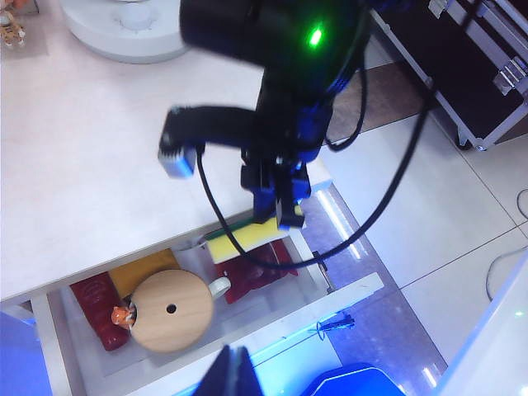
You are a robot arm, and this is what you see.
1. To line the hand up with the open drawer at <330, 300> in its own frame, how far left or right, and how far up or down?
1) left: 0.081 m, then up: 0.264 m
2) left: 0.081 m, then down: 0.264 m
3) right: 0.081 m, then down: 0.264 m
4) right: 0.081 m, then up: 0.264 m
3
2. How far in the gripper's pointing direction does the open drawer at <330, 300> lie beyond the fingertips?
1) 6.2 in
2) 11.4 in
2
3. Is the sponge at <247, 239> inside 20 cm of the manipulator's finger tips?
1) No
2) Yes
1
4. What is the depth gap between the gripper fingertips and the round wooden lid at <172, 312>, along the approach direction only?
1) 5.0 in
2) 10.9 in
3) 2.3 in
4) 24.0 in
2
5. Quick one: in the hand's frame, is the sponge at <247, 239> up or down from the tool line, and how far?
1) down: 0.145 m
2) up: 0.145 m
1
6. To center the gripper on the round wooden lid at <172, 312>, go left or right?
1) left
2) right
1
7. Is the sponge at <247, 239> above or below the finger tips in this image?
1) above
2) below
1
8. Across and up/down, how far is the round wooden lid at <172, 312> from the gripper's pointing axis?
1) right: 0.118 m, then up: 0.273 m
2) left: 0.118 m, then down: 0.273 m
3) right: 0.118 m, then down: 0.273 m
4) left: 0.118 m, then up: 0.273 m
2
